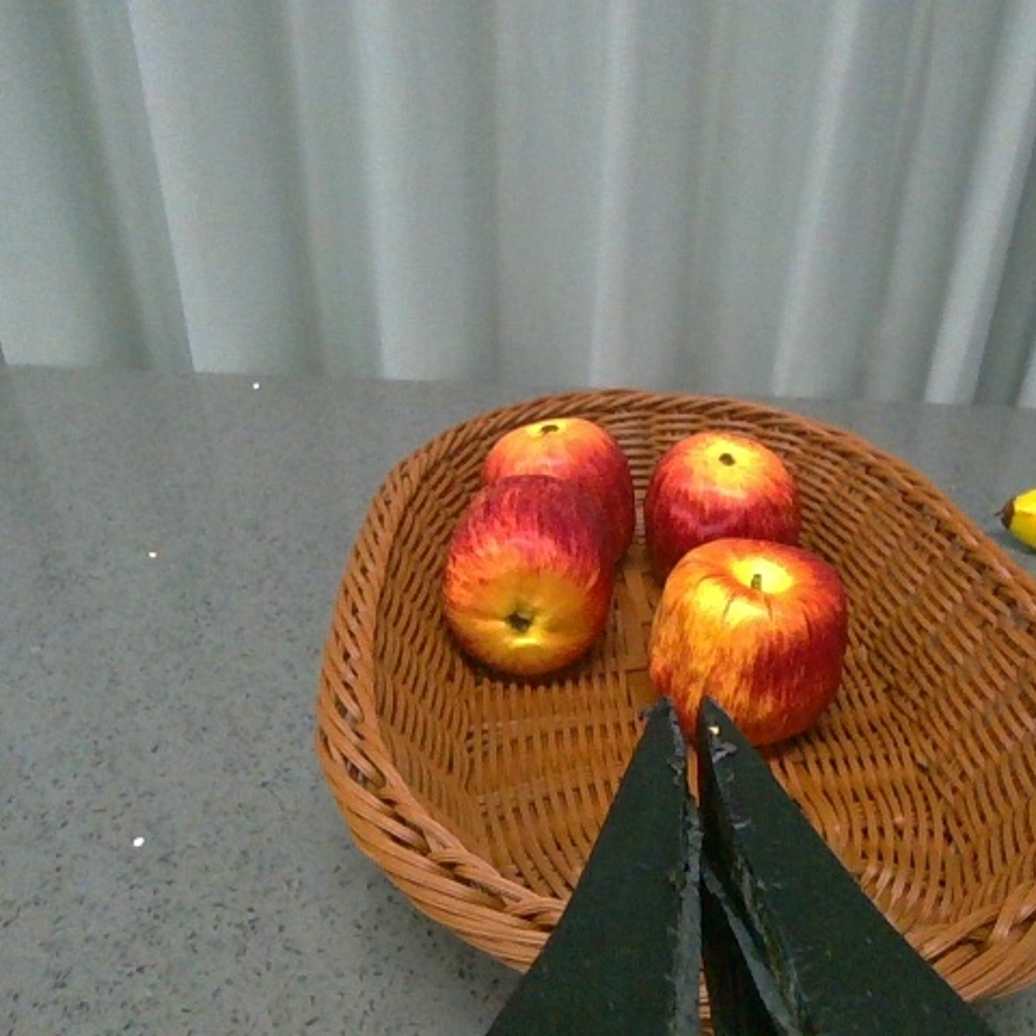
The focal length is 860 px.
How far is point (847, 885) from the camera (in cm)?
6.9
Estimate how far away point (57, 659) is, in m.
0.355
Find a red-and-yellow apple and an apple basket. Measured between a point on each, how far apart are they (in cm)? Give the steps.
Red-and-yellow apple: pixel (747, 635), depth ≈ 27.2 cm
Apple basket: pixel (972, 775), depth ≈ 27.9 cm
Gap across the image ≈ 8.8 cm
Depth gap = 27.9 - 27.2 = 0.7 cm
Straight-line distance = sqrt(gap across the image^2 + depth gap^2) = sqrt(8.8^2 + 0.7^2) = 8.8 cm
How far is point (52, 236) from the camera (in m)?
0.634
